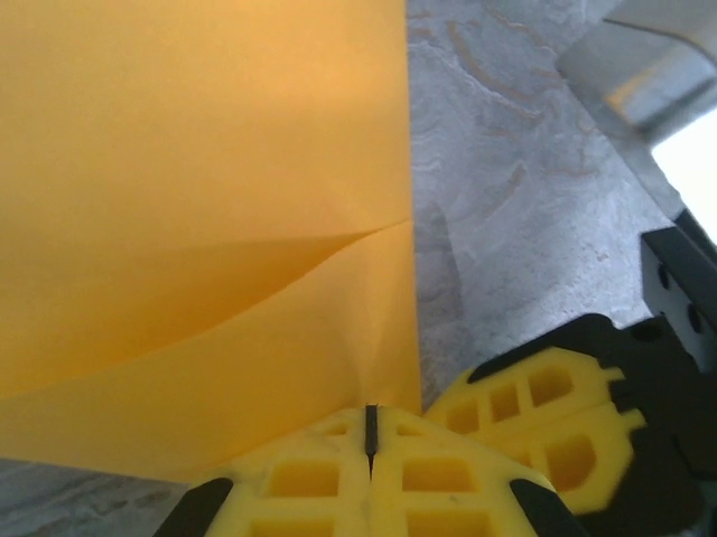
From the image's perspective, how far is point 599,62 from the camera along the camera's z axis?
0.225ft

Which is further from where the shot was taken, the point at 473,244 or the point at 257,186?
the point at 473,244

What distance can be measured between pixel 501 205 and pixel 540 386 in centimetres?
5.4

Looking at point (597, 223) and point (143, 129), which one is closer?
point (143, 129)

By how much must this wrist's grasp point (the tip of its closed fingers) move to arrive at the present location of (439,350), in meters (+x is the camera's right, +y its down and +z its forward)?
(0.020, -0.012, 0.031)

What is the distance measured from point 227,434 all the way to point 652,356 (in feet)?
0.280

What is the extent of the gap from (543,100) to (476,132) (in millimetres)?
37

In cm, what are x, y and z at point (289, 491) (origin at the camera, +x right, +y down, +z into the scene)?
(-1.2, 3.6, 7.0)

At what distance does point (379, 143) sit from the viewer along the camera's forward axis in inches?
3.73

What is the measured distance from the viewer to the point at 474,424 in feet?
0.363

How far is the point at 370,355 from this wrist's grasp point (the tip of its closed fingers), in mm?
17

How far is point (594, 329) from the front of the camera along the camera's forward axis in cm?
10.3

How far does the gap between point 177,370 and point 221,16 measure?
0.183 ft

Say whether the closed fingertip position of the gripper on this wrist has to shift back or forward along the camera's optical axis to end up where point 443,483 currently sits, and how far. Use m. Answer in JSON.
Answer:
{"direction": "back", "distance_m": 0.022}

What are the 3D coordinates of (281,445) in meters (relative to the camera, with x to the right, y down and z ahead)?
(-0.014, 0.029, 0.072)

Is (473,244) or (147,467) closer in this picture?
(147,467)

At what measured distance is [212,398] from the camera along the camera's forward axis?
0.240 ft

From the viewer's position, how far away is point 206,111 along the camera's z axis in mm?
69

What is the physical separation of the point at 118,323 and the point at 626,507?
0.086 meters

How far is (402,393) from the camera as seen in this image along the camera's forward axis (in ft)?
0.369

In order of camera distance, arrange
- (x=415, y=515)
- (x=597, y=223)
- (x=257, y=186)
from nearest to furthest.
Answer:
(x=415, y=515), (x=257, y=186), (x=597, y=223)

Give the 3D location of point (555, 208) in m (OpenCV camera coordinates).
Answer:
(0.068, -0.022, 0.156)

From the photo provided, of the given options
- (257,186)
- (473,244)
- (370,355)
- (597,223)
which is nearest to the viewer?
(257,186)

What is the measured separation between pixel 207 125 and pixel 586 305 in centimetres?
17.9

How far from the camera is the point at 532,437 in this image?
0.092m

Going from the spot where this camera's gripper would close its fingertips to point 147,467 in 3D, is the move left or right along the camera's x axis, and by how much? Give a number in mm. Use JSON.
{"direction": "left", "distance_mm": 37}

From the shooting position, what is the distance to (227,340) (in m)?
0.074
